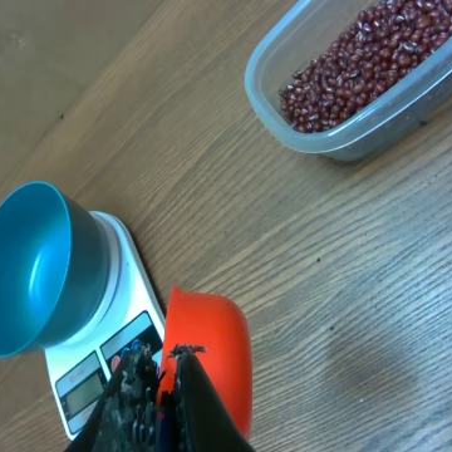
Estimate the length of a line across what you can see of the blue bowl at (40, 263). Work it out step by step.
Physical span: about 15.8 cm
Edges: (9, 356), (66, 197)
Span in the image = sqrt((66 - 9)^2 + (356 - 197)^2) = 169 px
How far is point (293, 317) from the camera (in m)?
0.311
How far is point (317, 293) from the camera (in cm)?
30.4
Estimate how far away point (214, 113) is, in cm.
42.2
